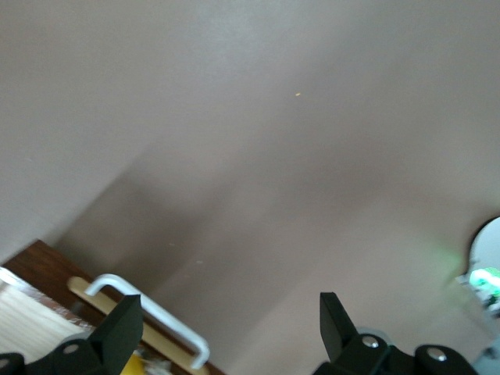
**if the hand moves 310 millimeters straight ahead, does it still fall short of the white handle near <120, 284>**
No.

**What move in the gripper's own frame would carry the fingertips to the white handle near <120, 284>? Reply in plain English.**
In the end effector's frame, the offset from the fingertips to the white handle near <120, 284> is 13.4 centimeters to the left, 6.7 centimeters down and 16.6 centimeters forward.

